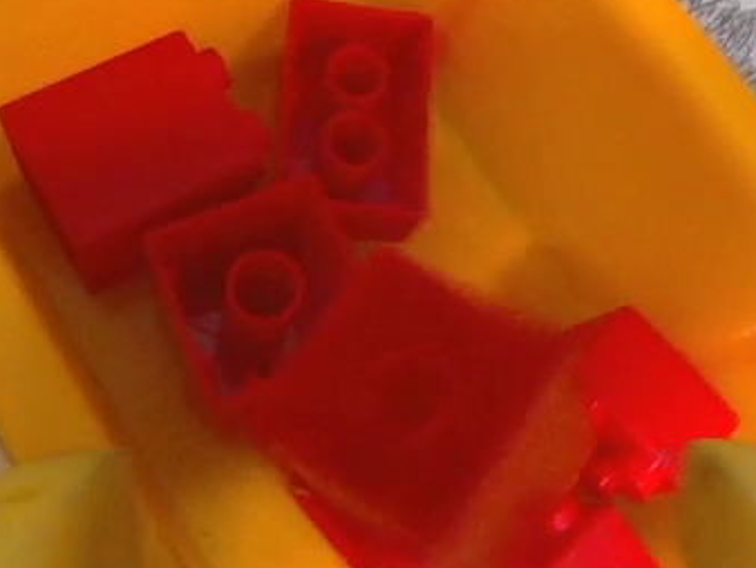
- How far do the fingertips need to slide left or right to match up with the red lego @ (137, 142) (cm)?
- Looks like 4.9 cm to the left.
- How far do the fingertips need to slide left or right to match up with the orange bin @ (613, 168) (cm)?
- Looks like 4.1 cm to the right.
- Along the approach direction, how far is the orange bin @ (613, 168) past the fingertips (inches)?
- 3.2 in.
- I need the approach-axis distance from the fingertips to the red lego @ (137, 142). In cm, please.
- The red lego @ (137, 142): 7.6 cm.
